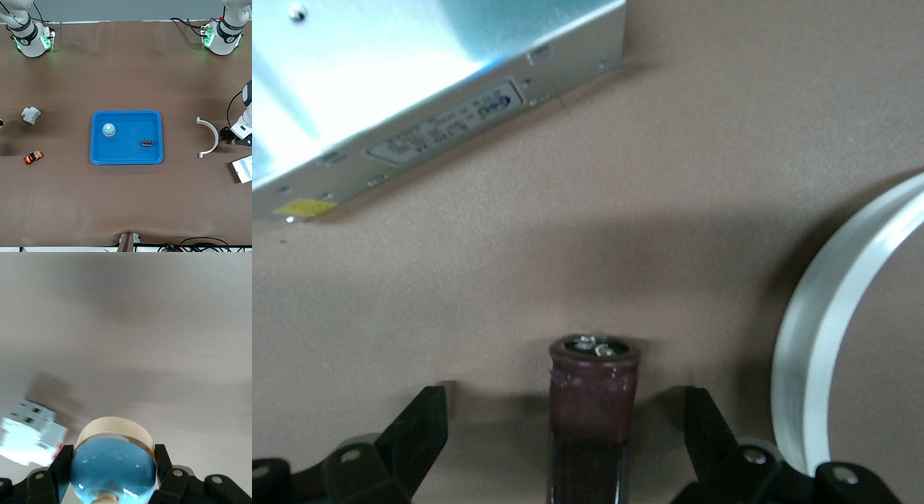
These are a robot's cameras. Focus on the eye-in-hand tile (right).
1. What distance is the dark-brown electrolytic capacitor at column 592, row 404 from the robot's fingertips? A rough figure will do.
5 centimeters.
